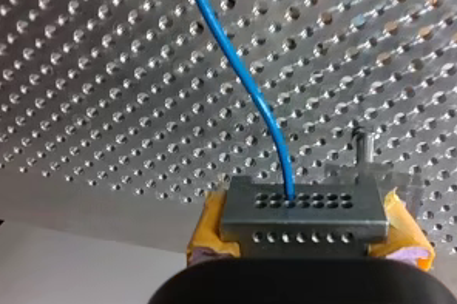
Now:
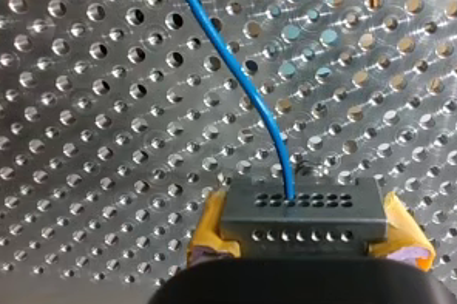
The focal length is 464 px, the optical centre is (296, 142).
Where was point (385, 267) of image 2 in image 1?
on the gripper
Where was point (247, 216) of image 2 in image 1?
moved
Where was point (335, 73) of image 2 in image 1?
[395, 58]
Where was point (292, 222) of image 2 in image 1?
moved
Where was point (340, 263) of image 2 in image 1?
on the gripper
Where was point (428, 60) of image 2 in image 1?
out of view
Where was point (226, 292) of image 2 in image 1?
on the gripper
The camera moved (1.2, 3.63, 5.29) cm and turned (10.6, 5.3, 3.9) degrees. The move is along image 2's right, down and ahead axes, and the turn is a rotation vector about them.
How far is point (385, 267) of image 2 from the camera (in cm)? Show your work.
Same point in image 1: it moves with the camera, so can't triangulate
Estimated depth ≈ 9.2 cm
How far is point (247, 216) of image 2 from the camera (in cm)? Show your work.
Same point in image 1: it moved, so can't triangulate
Estimated depth ≈ 12.8 cm
